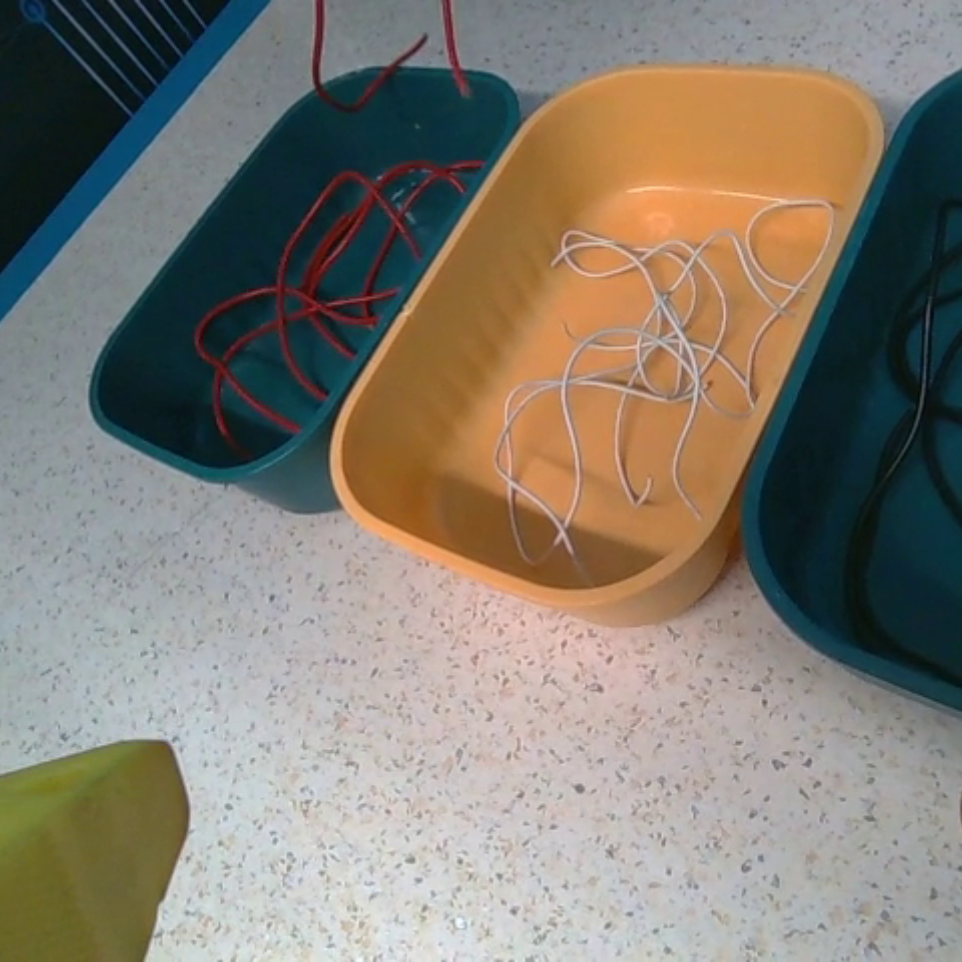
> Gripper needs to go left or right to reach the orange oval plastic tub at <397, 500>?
Left.
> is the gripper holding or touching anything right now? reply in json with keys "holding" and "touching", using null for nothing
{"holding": null, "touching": null}
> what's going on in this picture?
three plastic tubs, two dark teal and one orange, sit on a speckled countertop with red, white and black wires or cords sorted into them, and a yellow-green piece pokes in at the bottom left.
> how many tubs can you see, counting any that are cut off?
three tubs
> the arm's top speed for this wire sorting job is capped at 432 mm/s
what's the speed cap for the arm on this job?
the arm's speed is capped at 432 mm/s.
